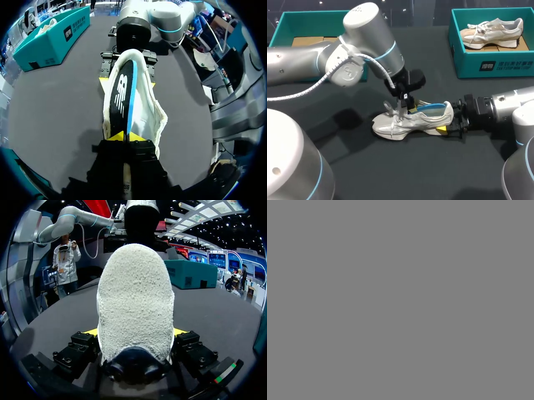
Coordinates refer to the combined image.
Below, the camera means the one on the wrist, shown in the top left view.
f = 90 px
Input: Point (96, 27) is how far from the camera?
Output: Roughly 35.1 centimeters.
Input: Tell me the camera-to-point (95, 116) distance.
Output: It's about 19.2 centimeters away.
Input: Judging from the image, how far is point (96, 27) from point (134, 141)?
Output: About 56.7 centimeters apart.
